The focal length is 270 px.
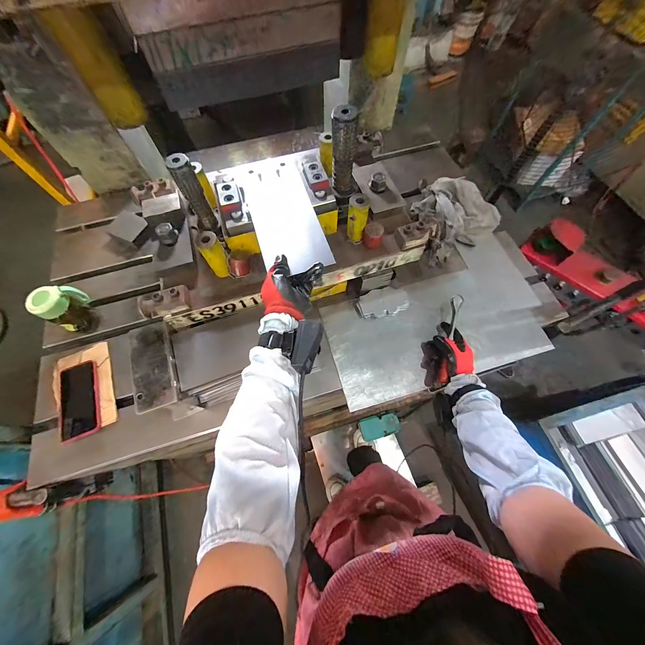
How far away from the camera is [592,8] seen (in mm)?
1450

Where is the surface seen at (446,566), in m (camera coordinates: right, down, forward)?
(0.105, 0.206, 0.229)

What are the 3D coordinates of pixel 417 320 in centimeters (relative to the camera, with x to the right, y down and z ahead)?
(23.2, -0.6, 66.3)

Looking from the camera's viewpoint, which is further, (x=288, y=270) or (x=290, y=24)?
(x=288, y=270)

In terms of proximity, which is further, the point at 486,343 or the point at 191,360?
the point at 486,343

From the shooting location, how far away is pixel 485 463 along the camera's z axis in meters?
0.39

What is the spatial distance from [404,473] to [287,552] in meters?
1.22

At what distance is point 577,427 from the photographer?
116.6 centimetres

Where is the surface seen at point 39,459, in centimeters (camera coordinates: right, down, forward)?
(-59.5, 28.8, 57.0)

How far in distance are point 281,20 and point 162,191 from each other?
484 mm

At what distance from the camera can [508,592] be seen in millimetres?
190

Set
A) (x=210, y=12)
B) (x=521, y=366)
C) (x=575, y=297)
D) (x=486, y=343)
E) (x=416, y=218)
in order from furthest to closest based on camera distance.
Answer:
(x=521, y=366)
(x=575, y=297)
(x=416, y=218)
(x=486, y=343)
(x=210, y=12)

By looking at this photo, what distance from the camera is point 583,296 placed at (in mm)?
1015

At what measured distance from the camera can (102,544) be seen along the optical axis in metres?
1.02

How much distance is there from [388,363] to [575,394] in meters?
1.50

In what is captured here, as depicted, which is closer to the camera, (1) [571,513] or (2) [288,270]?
(1) [571,513]

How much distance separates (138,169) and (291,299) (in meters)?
0.81

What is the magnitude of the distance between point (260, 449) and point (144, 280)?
0.65m

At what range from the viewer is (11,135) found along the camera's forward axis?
807 mm

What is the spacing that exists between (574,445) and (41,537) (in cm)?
193.5

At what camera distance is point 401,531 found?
434 mm

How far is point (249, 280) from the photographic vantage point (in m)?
0.57

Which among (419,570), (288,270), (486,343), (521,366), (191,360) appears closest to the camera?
(419,570)
